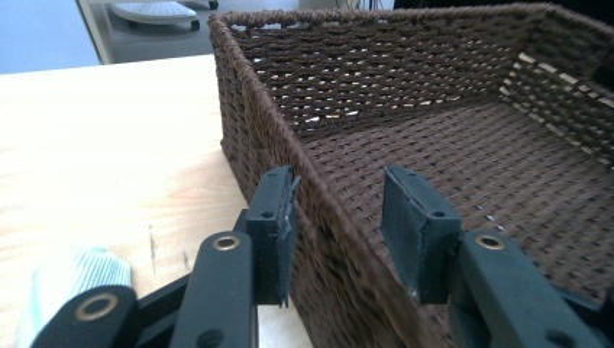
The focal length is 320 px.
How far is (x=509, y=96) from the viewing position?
40.2cm

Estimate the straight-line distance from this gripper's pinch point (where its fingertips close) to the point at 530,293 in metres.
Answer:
0.07

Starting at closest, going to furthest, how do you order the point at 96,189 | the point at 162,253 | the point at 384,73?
the point at 162,253 < the point at 96,189 < the point at 384,73

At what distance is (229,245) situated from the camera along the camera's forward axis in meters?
0.07

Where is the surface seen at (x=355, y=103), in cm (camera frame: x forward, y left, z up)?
(31.4, -4.8, 7.0)

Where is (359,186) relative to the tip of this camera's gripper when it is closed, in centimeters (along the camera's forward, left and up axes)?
(15.6, -3.5, -0.3)

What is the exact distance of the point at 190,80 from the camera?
1.262ft

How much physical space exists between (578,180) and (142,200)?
41.0 cm

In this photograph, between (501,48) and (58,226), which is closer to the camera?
(58,226)

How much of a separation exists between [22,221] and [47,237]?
1.04 inches

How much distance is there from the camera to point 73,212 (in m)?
0.24

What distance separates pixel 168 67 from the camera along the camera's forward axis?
0.40 metres

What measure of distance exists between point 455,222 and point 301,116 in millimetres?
235

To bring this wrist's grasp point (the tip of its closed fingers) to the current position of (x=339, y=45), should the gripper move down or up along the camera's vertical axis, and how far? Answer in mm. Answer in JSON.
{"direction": "up", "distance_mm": 118}

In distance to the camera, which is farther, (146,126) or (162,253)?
(146,126)

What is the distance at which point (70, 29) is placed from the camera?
117.9cm

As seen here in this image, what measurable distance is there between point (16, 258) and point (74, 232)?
34mm

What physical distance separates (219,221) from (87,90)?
0.24 metres

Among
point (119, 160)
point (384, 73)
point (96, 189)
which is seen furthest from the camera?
point (384, 73)

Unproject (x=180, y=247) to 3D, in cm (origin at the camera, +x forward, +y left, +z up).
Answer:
(22.9, 9.3, -5.3)

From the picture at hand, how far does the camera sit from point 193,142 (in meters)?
0.31

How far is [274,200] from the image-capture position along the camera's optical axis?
8.0 centimetres

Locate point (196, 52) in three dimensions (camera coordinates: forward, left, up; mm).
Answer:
(1619, 576, 627)

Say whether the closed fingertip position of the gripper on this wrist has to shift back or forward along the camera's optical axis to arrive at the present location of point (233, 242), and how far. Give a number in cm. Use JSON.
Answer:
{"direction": "back", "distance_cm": 4.5}

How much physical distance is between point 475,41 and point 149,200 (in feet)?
1.19

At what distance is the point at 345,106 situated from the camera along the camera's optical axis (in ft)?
1.02

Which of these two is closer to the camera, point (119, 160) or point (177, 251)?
point (177, 251)
